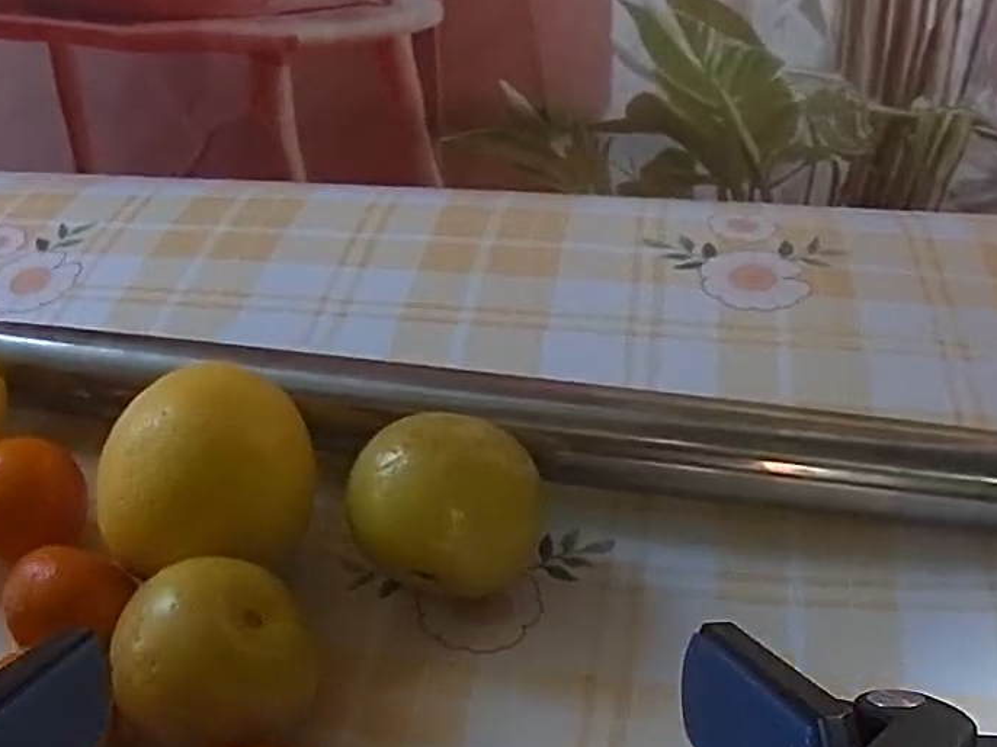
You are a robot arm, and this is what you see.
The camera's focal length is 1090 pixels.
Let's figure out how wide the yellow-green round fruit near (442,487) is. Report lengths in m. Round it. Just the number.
0.05
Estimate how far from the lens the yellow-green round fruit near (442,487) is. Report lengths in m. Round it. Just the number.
0.25
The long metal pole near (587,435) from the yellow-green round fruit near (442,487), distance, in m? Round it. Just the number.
0.05
